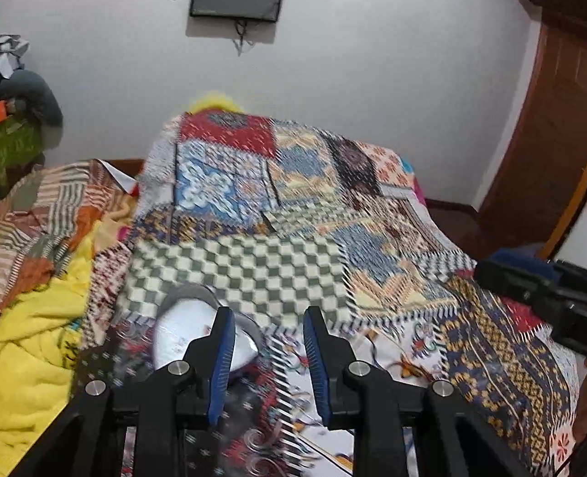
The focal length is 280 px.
Of the spot at <437, 186> and the spot at <318, 474>, the camera is farther from the spot at <437, 186>.
The camera sees the spot at <100, 360> at a depth of 20 cm.
Of the pair the spot at <269, 274> and the spot at <121, 329>, the one farther out is the spot at <269, 274>.
Measured point to point, the spot at <437, 186> and the spot at <121, 329> are 214 cm apart.
In camera coordinates, the spot at <307, 380> has a depth of 24 cm.
The spot at <311, 422> sits 20 cm from the camera.
The Euclidean distance from the spot at <311, 422> to the spot at <318, 474> measures 5 cm.
A string stretched from the spot at <269, 274> to the spot at <100, 360> would measure 20 cm.
